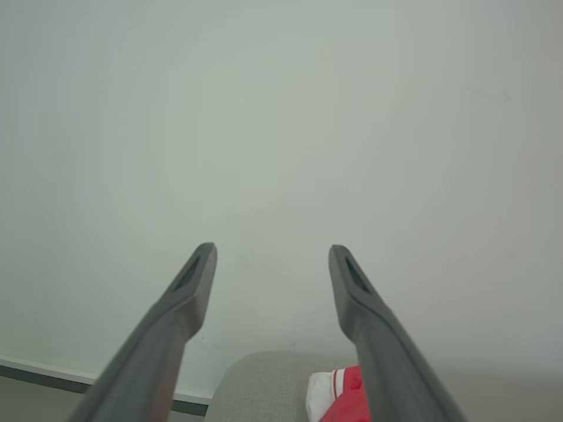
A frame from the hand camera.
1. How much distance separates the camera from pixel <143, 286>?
Approximately 23.4 inches.
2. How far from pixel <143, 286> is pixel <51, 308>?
Approximately 11.0 inches.
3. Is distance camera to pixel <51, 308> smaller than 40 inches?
Yes.
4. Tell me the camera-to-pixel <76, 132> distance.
Approximately 21.0 inches.
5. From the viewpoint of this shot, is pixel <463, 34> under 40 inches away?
Yes.
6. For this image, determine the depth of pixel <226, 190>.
Approximately 20.9 inches.
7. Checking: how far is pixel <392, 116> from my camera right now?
Approximately 19.8 inches.
